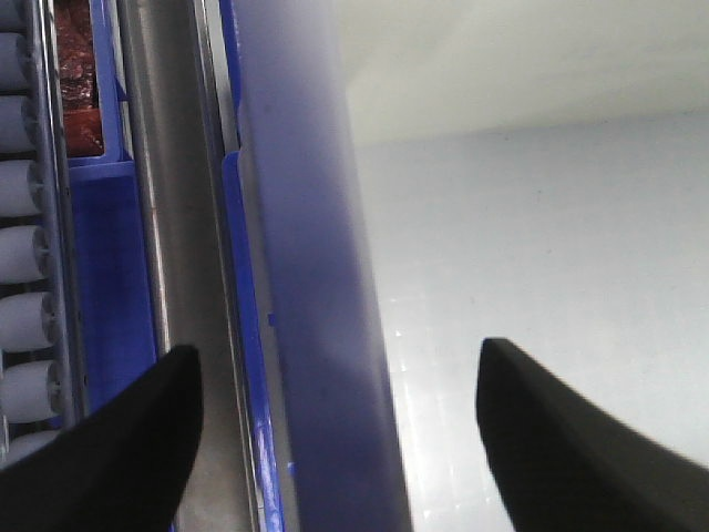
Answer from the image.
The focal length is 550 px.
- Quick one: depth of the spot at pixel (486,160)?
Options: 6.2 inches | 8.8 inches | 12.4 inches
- 12.4 inches
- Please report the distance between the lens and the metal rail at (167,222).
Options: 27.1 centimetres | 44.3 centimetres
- 27.1 centimetres
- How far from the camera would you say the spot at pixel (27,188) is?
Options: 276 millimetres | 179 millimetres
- 276 millimetres
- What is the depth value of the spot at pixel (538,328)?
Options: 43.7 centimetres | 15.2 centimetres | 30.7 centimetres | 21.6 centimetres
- 30.7 centimetres
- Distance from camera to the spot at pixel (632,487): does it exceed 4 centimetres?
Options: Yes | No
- Yes
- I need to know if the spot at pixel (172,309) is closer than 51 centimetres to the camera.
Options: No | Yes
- Yes
